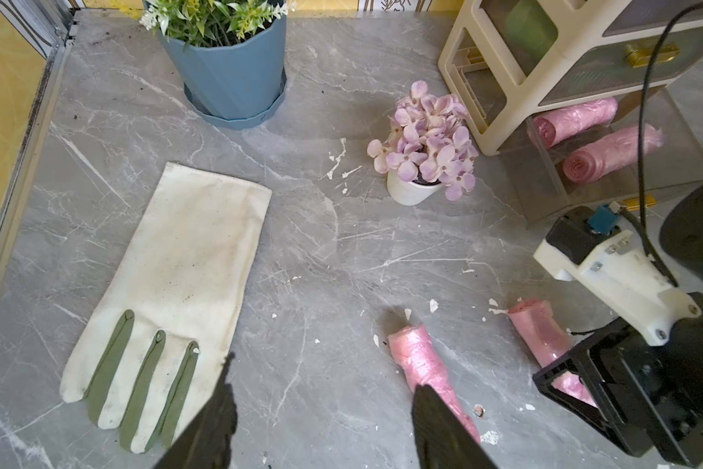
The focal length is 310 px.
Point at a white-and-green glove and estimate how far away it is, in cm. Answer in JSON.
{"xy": [173, 284], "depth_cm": 31.0}
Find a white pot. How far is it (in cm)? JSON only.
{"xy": [411, 191], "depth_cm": 32.8}
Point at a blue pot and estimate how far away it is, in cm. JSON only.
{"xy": [235, 58], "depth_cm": 28.2}
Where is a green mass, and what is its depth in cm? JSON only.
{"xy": [532, 24], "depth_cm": 30.2}
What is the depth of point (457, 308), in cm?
32.5
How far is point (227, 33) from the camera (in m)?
0.277
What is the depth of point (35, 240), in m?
0.329
